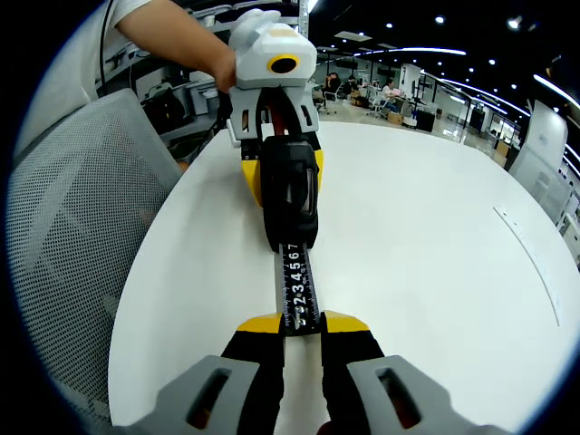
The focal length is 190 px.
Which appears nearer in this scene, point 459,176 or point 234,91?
point 234,91

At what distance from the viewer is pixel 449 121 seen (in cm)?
373.4

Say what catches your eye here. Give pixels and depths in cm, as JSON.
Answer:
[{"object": "case", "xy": [290, 192], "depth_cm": 13.3}]

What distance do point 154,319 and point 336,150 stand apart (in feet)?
1.239

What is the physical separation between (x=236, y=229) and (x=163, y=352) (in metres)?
0.140

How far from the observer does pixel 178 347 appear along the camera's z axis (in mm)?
100

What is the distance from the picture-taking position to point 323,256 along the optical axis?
16.9cm

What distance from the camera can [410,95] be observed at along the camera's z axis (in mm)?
3779

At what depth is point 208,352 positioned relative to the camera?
10.2 cm

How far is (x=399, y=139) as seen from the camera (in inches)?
17.99

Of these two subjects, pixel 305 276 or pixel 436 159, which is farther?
pixel 436 159

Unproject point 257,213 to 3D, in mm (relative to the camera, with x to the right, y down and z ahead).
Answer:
(-44, -10, 211)

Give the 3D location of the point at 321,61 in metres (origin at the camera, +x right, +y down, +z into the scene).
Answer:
(0.703, -4.829, 4.218)

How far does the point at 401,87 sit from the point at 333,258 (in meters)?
6.329

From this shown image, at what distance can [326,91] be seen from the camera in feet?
13.167

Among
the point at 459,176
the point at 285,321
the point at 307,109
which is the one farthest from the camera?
the point at 459,176

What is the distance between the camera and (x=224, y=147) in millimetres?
373

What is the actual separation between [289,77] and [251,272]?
186 millimetres
